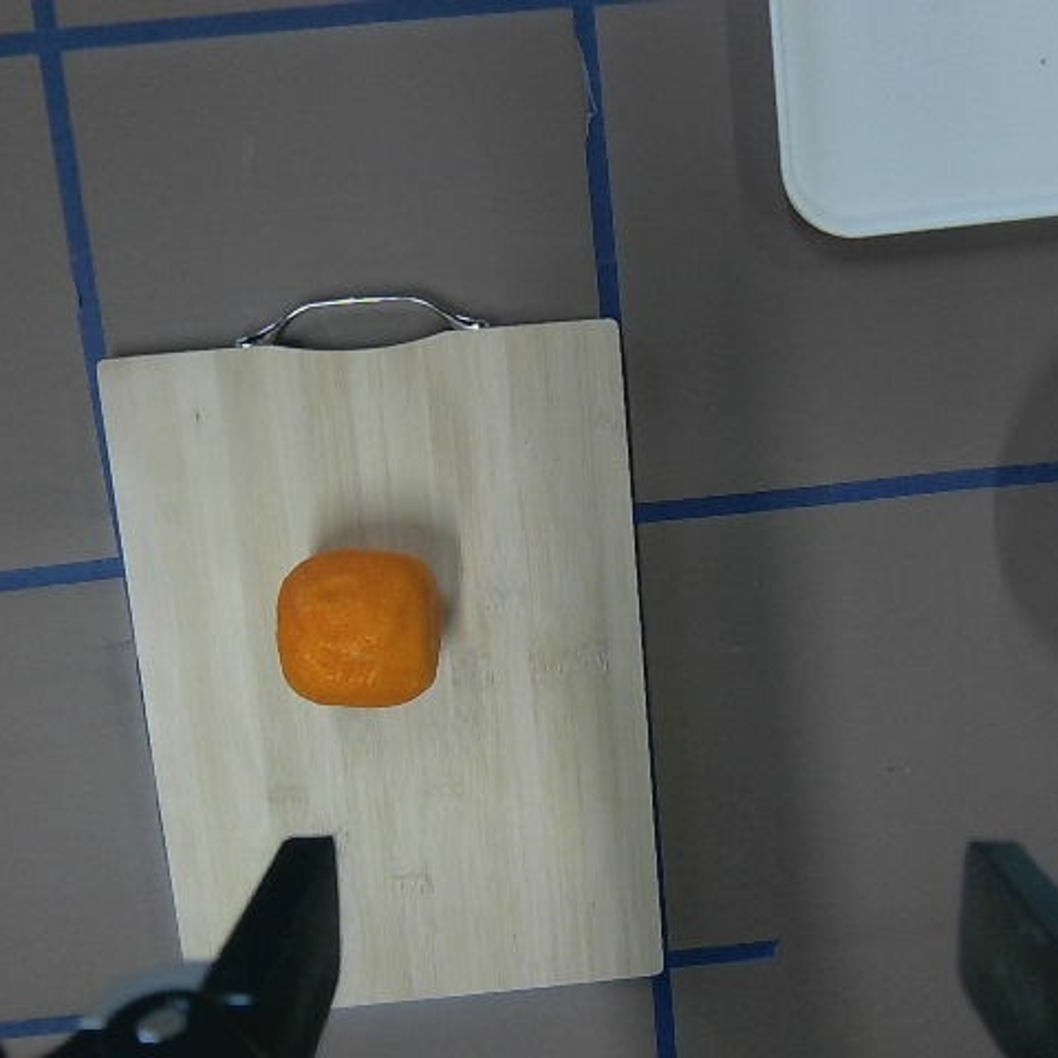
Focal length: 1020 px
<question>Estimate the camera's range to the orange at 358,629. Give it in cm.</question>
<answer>42.1 cm</answer>
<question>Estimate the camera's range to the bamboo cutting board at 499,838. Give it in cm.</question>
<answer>50.5 cm</answer>
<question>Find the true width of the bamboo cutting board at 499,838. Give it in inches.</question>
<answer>9.4 in</answer>
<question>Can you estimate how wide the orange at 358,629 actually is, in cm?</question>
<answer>7.0 cm</answer>
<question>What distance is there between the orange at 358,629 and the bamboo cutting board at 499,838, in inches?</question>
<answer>5.9 in</answer>
